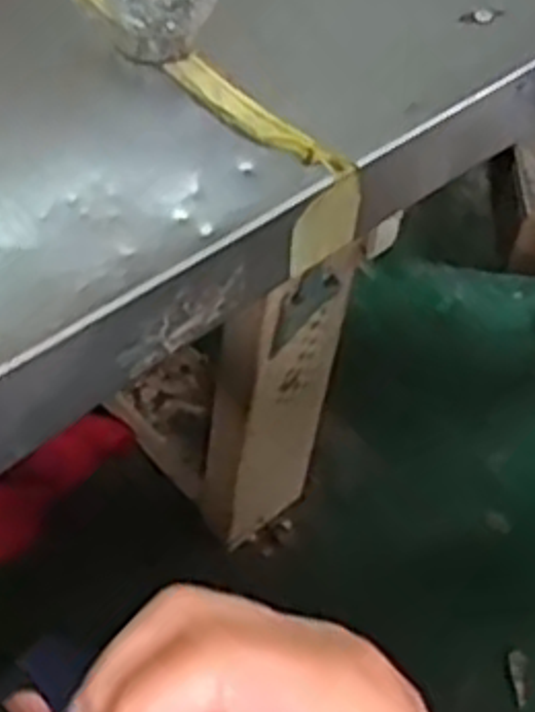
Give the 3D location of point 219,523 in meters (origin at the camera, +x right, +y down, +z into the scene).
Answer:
(-0.045, 0.151, 1.119)

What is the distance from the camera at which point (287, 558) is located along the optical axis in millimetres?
1202

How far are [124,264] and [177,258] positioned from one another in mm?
24

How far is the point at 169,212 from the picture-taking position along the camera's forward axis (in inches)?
20.68

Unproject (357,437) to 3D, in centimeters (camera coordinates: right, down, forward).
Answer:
(9.7, 8.6, 131.2)

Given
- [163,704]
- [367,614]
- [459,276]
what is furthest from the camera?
[459,276]

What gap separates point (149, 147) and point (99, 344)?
0.104 metres

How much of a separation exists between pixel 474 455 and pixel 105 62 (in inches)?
32.87

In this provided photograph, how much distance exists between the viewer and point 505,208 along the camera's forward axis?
1463 millimetres

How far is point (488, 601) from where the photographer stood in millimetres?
1194

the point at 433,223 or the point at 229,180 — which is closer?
the point at 229,180

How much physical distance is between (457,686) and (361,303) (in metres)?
0.431

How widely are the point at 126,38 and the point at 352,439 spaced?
2.544ft

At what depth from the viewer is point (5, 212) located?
0.519 meters

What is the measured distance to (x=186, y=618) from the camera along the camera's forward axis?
324mm

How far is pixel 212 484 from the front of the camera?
1.092m

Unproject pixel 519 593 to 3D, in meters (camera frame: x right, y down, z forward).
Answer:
(0.245, 0.227, 1.200)

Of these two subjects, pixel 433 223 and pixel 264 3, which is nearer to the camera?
pixel 264 3

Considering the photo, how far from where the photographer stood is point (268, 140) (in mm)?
561

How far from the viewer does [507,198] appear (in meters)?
1.449

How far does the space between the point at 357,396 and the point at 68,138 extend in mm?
819

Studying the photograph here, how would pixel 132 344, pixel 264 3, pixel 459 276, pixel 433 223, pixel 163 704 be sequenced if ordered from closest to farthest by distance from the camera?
pixel 163 704, pixel 132 344, pixel 264 3, pixel 459 276, pixel 433 223

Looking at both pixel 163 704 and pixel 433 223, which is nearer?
pixel 163 704
